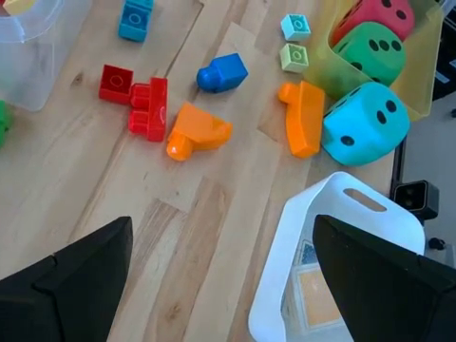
Looking through the wrist camera, the vertical separation between the gripper's forward line and the white tray @ 294,234 is twelve centimetres down.
The axial distance from the jaws to the white tray @ 294,234 is nineteen centimetres.
The sideways correction needed to align the end effector with the white tray @ 294,234 is nine centimetres to the right.
